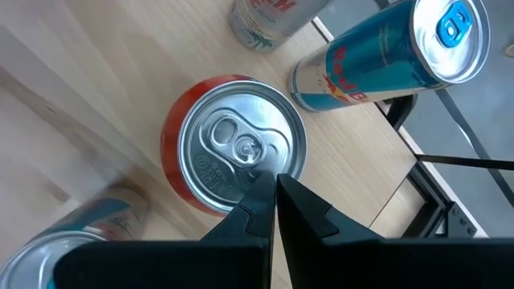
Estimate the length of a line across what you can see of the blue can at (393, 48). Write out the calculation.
Actual size: about 12.9 cm
Opposite edges: (293, 68), (489, 31)
Size in pixels = sqrt((489 - 293)^2 + (68 - 31)^2) = 199 px
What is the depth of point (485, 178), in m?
1.684
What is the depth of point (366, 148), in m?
0.273
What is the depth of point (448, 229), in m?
0.340
